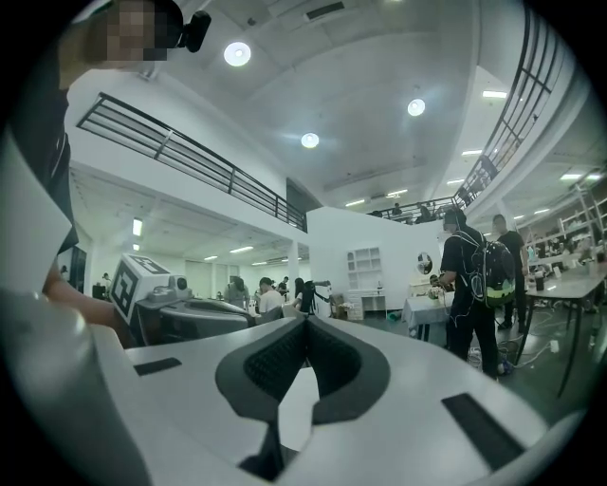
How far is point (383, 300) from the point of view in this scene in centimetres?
364.2

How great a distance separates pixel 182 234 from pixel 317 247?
4.551 metres

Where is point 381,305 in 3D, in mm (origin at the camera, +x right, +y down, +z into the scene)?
(2199, 1732, 3627)

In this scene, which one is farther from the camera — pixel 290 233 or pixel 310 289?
pixel 290 233

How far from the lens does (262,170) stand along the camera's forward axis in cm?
437.0

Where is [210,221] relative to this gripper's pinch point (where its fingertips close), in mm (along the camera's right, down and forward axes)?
(-2406, -634, 3167)

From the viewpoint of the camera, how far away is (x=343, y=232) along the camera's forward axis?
4.769 metres

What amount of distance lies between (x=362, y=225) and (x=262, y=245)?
368.2cm

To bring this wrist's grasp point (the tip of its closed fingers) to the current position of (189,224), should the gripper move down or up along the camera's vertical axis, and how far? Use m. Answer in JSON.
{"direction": "up", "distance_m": 0.585}

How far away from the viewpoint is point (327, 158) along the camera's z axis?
5381mm

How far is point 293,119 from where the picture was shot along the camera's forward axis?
12.158 feet

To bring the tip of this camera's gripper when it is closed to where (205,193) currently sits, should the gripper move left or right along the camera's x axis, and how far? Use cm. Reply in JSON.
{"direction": "left", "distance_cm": 204.9}

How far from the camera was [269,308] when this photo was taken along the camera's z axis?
7.440 ft

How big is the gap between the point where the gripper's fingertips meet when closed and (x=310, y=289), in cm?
308.1

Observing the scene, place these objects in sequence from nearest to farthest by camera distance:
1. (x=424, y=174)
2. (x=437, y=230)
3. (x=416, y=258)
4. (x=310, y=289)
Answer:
(x=310, y=289) < (x=416, y=258) < (x=437, y=230) < (x=424, y=174)

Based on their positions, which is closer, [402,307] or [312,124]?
[402,307]

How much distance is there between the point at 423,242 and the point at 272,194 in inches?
192.08

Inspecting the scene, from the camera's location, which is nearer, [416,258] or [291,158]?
[416,258]

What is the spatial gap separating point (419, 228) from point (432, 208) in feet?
9.478

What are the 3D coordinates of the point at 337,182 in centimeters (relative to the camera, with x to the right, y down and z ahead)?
(164.6, -309.7, 680.4)

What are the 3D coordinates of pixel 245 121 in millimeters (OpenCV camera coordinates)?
(-1832, -3816, 3452)

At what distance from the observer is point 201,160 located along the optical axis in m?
2.540

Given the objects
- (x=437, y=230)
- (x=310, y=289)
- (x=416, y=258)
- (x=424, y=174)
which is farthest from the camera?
(x=424, y=174)

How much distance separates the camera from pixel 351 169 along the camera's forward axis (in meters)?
6.023

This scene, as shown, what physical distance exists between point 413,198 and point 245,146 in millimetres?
9671

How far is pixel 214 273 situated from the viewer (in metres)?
6.904

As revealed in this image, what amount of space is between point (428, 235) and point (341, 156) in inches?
172.97
